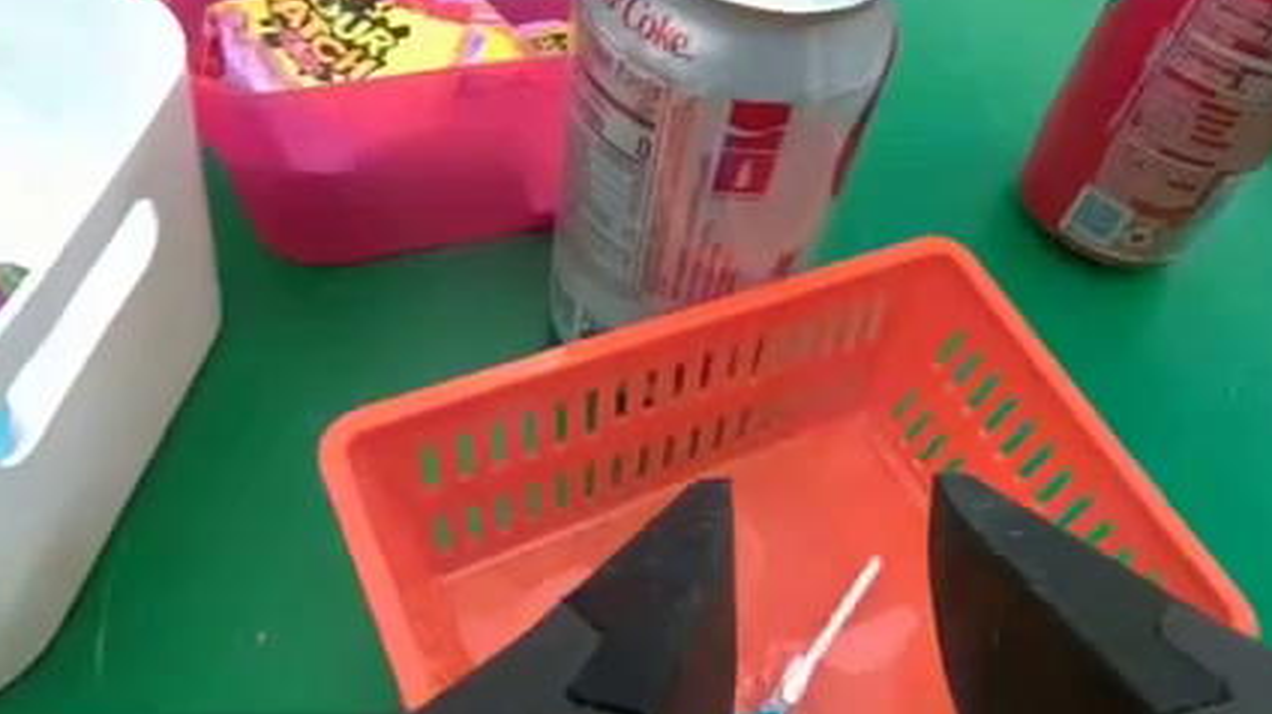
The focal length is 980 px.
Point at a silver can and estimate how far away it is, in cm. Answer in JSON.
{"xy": [721, 76], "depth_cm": 17.3}
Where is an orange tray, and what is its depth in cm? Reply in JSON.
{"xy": [499, 478], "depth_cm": 20.7}
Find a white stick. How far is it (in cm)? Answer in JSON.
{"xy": [829, 628], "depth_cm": 23.0}
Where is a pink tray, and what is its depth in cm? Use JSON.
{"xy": [349, 169], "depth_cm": 23.5}
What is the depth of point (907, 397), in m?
0.26
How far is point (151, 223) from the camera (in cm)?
20.3
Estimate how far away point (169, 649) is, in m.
0.20
